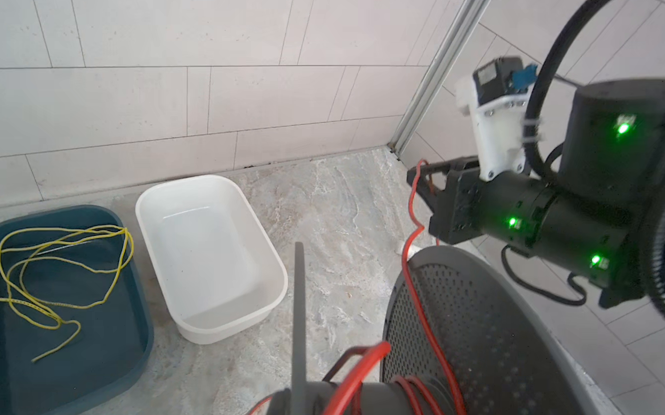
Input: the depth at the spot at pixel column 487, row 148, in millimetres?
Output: 306 millimetres
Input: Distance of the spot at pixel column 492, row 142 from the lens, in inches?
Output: 12.1 inches
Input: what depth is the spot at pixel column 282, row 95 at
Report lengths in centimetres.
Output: 63.1 centimetres
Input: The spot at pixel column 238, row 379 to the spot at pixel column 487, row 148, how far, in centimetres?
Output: 37.7 centimetres
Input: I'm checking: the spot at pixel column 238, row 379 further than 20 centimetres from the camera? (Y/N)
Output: Y
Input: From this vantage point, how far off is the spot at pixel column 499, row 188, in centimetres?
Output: 30.2 centimetres
